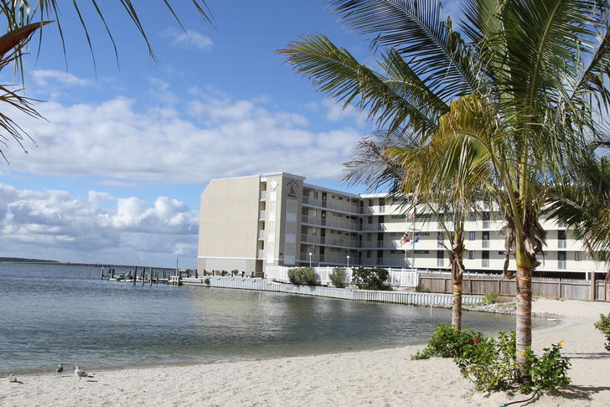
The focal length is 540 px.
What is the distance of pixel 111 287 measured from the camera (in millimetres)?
67113

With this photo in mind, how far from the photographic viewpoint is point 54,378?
35.3ft

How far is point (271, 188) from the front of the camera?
220 feet

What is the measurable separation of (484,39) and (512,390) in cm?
499

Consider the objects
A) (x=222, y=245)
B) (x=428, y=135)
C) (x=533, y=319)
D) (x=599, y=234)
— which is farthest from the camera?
(x=222, y=245)

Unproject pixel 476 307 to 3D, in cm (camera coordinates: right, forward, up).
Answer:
(1256, 3979, -768)

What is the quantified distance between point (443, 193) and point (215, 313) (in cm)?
2667

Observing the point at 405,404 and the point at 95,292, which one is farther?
the point at 95,292

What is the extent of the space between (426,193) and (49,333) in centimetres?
1876

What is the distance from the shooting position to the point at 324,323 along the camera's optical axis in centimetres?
2816

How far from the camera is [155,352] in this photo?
17.1m

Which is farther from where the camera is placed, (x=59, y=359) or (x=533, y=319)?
(x=533, y=319)

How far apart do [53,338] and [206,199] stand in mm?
54225

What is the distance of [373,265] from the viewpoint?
71.0 m

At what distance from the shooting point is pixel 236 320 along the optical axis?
28435 mm

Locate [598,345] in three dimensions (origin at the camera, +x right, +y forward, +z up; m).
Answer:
(8.77, 16.23, -4.25)

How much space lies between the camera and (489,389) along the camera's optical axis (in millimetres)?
8090

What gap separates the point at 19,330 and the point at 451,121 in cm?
2062

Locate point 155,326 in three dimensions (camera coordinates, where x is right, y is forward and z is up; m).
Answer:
(-6.95, 24.82, -5.71)

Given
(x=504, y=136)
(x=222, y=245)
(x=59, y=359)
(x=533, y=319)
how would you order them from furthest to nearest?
1. (x=222, y=245)
2. (x=533, y=319)
3. (x=59, y=359)
4. (x=504, y=136)

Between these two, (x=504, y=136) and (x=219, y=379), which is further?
(x=219, y=379)

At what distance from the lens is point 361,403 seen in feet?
27.5

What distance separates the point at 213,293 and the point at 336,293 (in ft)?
40.4
